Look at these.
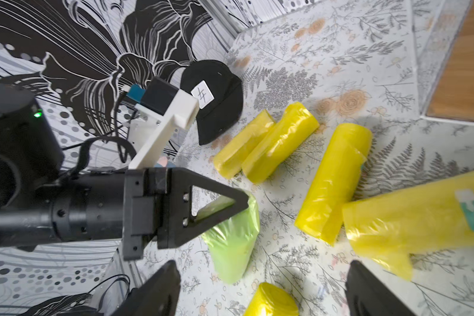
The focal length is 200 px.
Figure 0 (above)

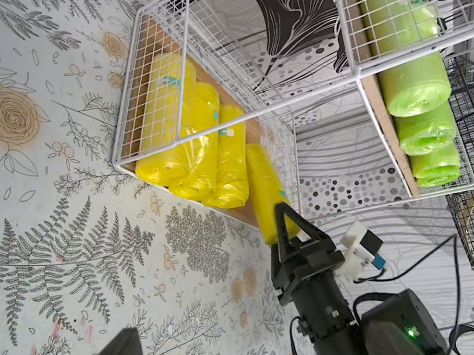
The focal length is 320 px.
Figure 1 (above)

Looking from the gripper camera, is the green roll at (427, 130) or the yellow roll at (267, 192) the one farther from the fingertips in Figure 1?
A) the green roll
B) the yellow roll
B
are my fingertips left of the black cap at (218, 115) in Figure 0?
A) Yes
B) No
B
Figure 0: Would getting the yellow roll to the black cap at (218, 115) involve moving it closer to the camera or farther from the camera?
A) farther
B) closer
A
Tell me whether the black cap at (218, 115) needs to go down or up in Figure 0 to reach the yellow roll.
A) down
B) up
A
